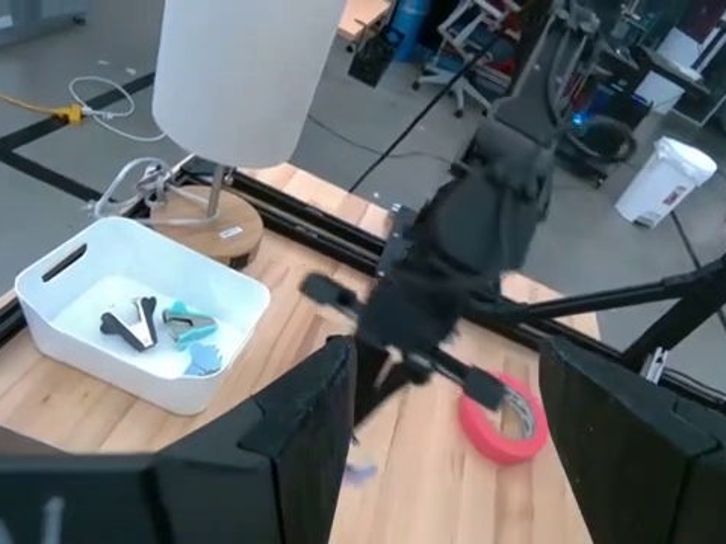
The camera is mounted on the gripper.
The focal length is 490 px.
> If I drew a straight line from the point at 481,457 to the point at 316,414, how long would it be, in inches? Just the number.
22.1
> Say how far the point at 471,109 is from the point at 59,423. Measure in inches. Just the number.
159.9
> The point at 507,519 is how far from the point at 265,238, in inches? Just the number.
19.1
> What depth would a depth sensor at the camera report for the point at 265,238, in inches? Just the number.
28.5
